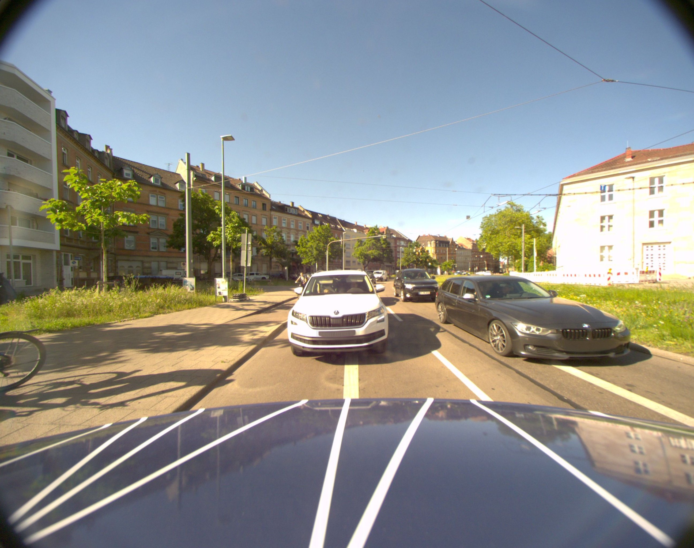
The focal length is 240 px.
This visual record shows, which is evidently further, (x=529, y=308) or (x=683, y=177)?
(x=683, y=177)

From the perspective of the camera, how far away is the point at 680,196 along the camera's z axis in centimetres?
2500

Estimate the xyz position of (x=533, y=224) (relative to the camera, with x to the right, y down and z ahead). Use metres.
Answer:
(39.85, -11.32, 52.51)

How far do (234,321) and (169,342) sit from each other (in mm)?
2779

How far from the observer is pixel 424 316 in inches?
347

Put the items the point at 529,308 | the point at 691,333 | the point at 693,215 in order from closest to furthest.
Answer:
the point at 529,308
the point at 691,333
the point at 693,215

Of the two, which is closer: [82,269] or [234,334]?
[234,334]

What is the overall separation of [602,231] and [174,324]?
138 ft

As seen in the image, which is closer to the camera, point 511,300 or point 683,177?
point 511,300

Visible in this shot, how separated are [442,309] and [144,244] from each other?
47.1 m

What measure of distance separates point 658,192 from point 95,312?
47729 mm

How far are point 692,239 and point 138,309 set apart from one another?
45.5 meters

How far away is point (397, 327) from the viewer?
7.30 meters

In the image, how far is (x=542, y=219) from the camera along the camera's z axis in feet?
179

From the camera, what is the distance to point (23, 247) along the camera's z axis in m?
20.5

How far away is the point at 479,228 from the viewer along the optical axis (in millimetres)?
59542

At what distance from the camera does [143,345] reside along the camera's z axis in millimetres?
5506

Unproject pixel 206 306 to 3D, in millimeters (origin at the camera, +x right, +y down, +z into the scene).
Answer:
(-6487, 1363, 11127)

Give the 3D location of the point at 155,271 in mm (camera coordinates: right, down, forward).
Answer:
(-31211, -871, 39461)

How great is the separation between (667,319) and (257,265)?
55.5 metres

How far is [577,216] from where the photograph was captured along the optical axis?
29853mm

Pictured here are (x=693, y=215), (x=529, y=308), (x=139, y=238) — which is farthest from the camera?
(x=139, y=238)

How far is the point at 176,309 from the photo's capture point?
975 cm
